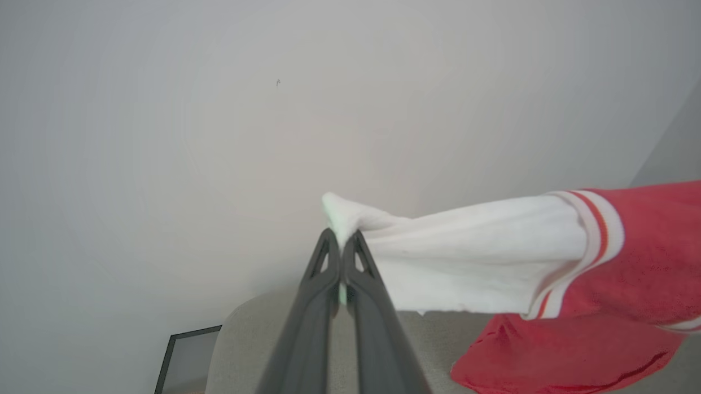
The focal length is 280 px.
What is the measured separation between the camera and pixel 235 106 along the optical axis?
0.378 metres

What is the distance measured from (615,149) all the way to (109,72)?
83.6 cm

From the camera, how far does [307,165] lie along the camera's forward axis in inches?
18.08

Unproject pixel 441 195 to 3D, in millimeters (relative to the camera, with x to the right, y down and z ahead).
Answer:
(178, -2, 552)

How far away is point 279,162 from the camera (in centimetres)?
44.7

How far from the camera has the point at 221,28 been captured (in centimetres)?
31.1

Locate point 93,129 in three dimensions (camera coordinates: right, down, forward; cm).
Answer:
(-35.8, -9.4, 36.5)

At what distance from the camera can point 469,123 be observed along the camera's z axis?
17.61 inches

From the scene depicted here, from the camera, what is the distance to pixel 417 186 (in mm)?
527

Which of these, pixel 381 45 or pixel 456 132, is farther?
pixel 456 132

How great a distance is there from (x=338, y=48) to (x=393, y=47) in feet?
0.233

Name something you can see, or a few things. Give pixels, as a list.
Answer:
- dark-framed panel (183, 355)

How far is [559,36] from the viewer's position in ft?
1.203

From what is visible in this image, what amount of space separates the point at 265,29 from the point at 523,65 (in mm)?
356

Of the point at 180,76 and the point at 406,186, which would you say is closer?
the point at 180,76

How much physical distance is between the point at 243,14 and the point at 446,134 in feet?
1.104

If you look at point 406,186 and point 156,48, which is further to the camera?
point 406,186

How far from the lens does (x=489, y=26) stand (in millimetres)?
349
